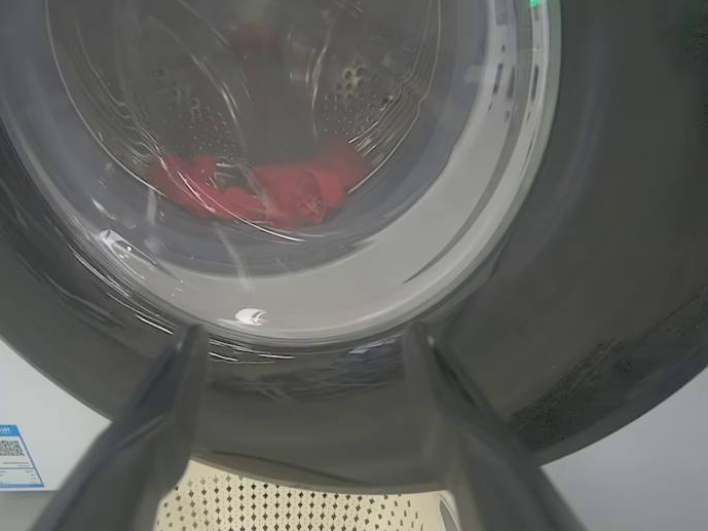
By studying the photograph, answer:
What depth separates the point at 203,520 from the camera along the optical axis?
1.611 ft

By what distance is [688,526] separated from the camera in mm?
619

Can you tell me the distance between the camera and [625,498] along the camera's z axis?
0.642 metres

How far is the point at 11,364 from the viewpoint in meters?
0.400

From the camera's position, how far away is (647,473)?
2.236ft

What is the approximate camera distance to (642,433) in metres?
0.739

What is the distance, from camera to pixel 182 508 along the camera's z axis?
0.473 metres
